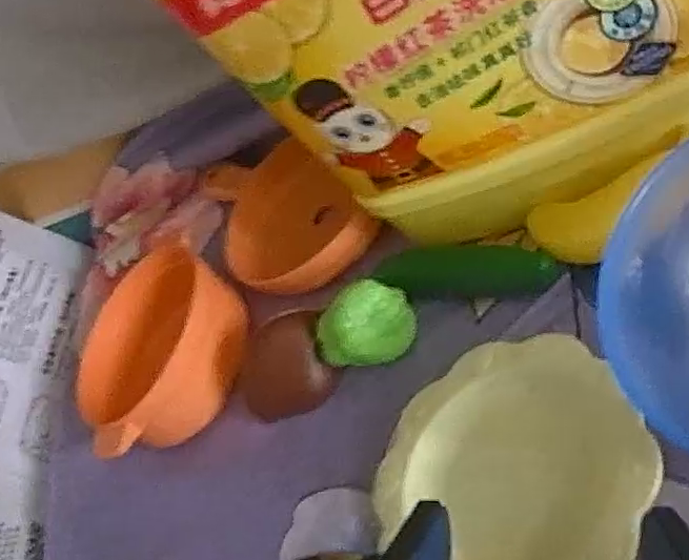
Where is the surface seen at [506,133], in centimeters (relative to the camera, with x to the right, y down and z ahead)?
(5.1, -4.8, 24.5)

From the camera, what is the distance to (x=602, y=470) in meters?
0.213

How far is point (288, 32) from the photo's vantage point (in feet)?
0.734

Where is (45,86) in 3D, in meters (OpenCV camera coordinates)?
(-0.173, -0.108, 0.411)

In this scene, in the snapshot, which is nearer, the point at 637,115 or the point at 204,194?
the point at 637,115

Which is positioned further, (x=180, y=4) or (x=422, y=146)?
(x=422, y=146)

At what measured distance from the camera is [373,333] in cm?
28.2

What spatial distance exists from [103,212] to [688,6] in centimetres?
39.4

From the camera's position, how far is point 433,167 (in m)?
0.262

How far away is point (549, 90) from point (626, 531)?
13.4 cm

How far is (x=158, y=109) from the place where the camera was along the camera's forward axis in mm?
393

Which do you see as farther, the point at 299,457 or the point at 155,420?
the point at 155,420

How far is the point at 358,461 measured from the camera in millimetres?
281

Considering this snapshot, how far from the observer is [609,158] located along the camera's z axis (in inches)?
9.73

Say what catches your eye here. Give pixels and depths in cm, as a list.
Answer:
- pale yellow scalloped plate [525, 483]: 23.0 cm

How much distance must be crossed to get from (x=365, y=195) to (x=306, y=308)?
0.247ft

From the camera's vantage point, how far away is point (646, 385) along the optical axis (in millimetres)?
180

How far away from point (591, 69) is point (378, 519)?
0.539 ft
